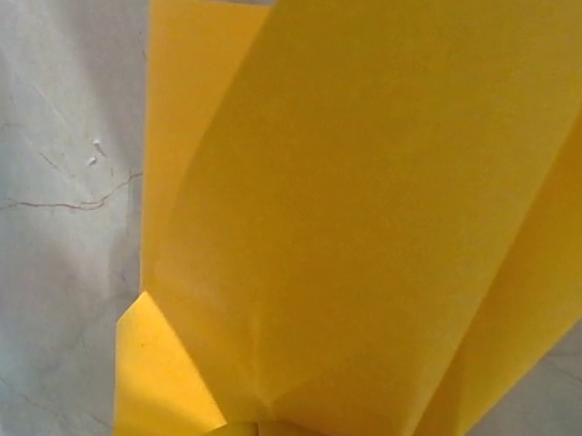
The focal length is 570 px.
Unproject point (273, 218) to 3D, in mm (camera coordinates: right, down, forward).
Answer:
(-2, 0, 75)

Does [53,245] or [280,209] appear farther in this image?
[53,245]

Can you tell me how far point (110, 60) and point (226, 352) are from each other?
0.176 feet

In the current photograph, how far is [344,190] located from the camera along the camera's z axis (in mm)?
68

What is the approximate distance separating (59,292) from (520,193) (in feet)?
0.327

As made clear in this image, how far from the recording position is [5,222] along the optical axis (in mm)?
131

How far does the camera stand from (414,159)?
6.3cm

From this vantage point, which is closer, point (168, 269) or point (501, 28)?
point (501, 28)

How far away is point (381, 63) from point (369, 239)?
0.020 m

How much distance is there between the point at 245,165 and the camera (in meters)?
0.076

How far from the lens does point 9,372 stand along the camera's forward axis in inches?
5.73

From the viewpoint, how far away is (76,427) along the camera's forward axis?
0.130 m

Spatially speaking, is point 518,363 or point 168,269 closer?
point 518,363

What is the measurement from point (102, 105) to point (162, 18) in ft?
0.074

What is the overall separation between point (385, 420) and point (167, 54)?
6.1cm

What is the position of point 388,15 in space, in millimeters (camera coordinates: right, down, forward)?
(10, -22, 63)

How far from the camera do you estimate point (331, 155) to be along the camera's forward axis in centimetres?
6.8

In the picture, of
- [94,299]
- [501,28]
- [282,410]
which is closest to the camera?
[501,28]

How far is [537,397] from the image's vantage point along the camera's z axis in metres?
0.066

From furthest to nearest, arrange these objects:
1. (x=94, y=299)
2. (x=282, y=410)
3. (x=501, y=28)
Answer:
(x=94, y=299) > (x=282, y=410) > (x=501, y=28)

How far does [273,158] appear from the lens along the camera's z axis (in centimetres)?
7.3

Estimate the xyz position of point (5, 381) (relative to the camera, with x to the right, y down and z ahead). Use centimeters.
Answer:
(-7.8, 4.4, 14.8)

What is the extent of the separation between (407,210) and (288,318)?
2.3 centimetres
